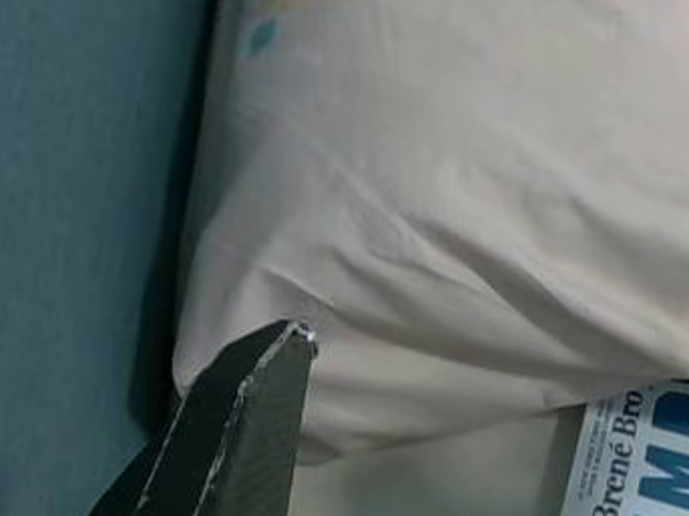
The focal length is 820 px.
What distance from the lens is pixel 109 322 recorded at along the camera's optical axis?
0.398 metres

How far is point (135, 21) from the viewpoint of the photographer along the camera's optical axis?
42.5cm

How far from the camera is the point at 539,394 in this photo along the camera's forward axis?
1.345 ft

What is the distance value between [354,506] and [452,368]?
98 mm

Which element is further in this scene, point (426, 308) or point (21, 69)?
point (426, 308)

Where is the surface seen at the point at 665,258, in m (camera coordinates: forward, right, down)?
(0.353, 0.144, 0.000)

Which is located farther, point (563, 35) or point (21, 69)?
point (563, 35)

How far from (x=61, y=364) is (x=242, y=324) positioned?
0.233ft

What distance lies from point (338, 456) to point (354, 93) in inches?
7.14

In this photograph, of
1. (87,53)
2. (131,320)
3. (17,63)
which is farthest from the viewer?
(131,320)

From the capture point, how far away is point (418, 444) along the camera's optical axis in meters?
0.435

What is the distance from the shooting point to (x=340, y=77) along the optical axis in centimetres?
40.1

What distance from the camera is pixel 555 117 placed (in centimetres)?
37.2

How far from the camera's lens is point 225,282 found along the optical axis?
37.0 cm

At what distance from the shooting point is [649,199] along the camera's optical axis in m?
0.352

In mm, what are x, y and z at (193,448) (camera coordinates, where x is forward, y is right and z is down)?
(82, -14, 19)

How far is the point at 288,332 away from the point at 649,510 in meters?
0.361

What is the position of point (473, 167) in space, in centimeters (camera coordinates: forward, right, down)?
(35.9, 5.7, -4.0)

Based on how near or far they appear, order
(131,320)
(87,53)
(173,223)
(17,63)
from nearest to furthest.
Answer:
1. (17,63)
2. (87,53)
3. (131,320)
4. (173,223)

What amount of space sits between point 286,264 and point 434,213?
2.66 inches

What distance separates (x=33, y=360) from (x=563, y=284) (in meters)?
0.213

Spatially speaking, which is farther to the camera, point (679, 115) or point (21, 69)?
point (679, 115)

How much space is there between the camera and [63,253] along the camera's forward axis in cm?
33.2
